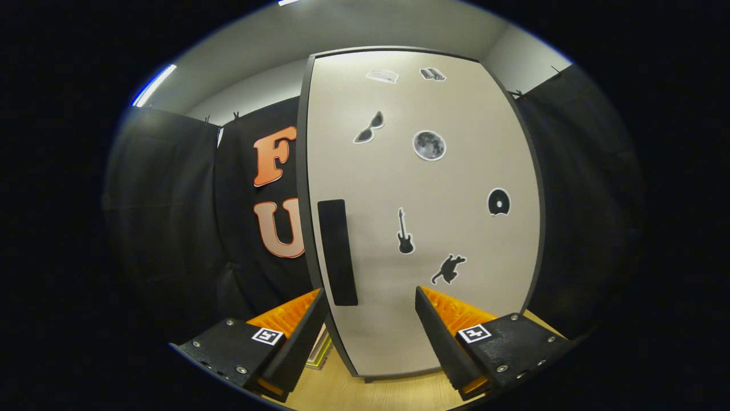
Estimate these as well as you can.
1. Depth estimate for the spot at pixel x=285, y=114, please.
That's 24.6 inches.
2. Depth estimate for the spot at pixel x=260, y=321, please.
That's 3.1 inches.
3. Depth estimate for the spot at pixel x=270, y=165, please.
That's 24.4 inches.
